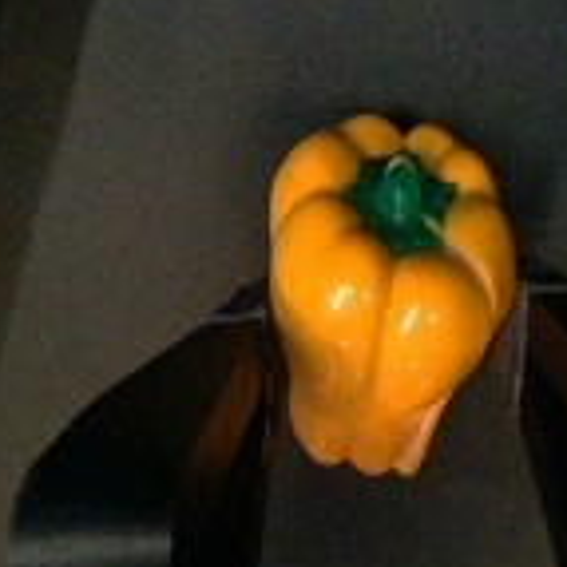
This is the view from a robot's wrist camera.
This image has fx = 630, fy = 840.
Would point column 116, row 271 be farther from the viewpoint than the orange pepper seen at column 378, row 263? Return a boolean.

True

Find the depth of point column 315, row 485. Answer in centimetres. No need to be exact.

17 cm.

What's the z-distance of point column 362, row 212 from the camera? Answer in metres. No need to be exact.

0.11 m.

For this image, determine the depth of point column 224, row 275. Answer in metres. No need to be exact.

0.15 m.

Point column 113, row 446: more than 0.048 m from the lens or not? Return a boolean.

True

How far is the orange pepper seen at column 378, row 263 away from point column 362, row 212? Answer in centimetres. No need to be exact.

1 cm.

